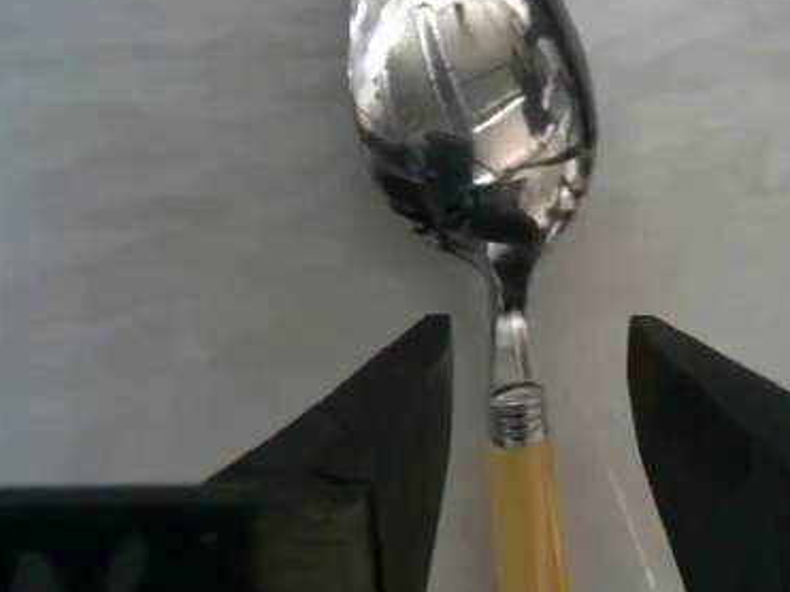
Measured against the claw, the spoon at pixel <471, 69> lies left.
